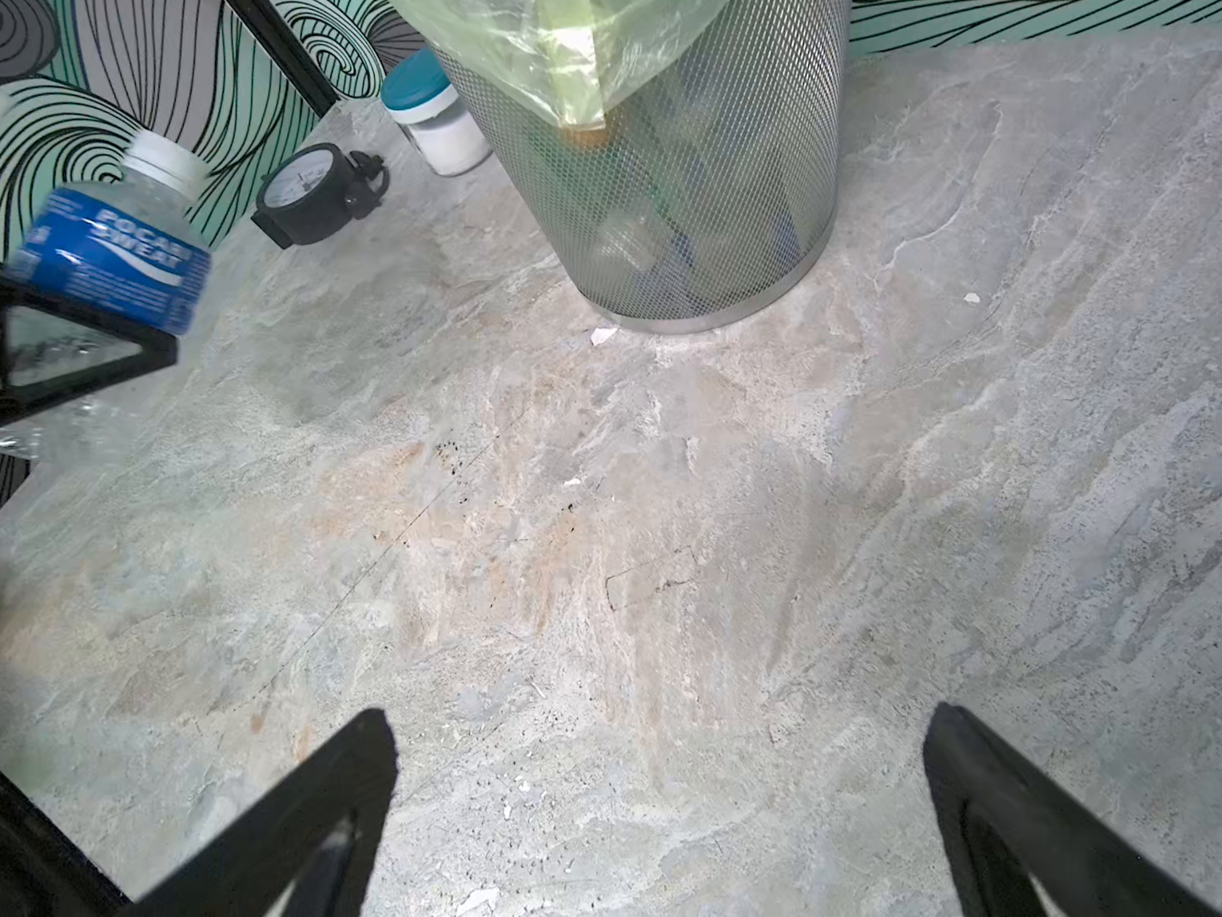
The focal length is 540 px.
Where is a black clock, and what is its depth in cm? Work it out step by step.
Location: (318, 192)
Edge pixels: (257, 225), (379, 157)
Span in the image = sqrt((379 - 257)^2 + (225 - 157)^2) = 140 px
Real span ≈ 14.4 cm
Depth = focal length * real span / span in the image = 540 * 14.4 / 140 = 55.5 cm
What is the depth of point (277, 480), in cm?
43.0
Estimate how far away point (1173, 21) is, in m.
0.413
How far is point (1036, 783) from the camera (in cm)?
7.5
